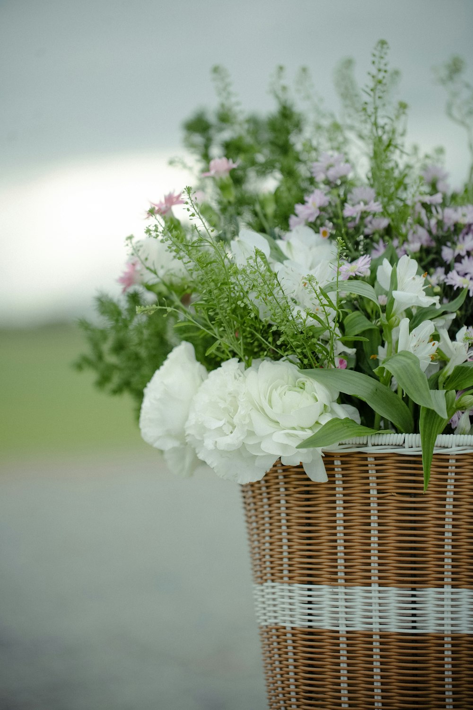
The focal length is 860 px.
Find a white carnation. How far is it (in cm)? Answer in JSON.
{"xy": [172, 407], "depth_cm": 53.5}
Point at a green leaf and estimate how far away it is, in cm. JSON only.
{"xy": [367, 394], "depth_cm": 47.9}
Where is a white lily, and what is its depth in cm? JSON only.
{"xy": [405, 285], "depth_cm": 49.6}
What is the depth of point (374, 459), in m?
0.493
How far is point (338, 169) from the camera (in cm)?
59.8
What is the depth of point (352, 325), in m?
0.513
